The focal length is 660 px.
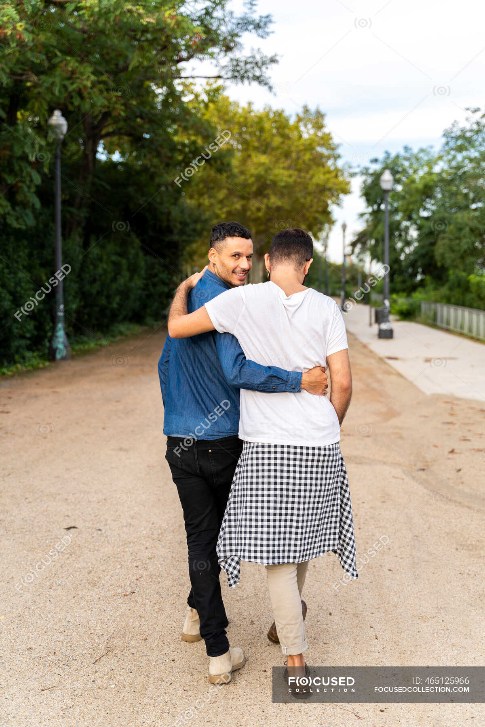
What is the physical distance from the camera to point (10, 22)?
8.48 metres

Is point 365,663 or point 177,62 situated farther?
point 177,62

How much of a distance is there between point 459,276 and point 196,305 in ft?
73.1

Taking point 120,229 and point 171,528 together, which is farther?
point 120,229

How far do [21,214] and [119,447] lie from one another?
20.4ft

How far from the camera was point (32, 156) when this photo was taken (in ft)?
34.8

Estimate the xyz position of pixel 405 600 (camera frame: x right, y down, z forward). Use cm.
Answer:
(88, 129, 360)

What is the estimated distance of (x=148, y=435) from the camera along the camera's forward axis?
7.65 metres

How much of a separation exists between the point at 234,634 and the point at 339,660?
552 millimetres

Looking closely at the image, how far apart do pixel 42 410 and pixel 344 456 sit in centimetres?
432

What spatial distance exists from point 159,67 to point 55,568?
1162cm

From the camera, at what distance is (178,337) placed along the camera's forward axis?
278 centimetres

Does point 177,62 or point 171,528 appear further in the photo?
point 177,62

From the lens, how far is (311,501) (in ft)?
8.87

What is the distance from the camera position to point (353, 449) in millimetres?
7020

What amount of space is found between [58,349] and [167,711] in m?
11.8

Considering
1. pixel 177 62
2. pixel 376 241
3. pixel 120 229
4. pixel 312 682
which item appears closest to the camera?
pixel 312 682

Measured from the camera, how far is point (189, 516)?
2.89 m

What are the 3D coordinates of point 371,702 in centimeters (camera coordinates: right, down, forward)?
(53, 139, 271)

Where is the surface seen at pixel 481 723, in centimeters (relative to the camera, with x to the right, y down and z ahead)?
(91, 138, 254)

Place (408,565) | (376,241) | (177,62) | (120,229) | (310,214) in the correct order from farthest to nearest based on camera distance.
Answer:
(376,241), (310,214), (120,229), (177,62), (408,565)

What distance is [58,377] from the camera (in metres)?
11.8

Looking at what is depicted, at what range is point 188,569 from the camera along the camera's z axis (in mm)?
3982
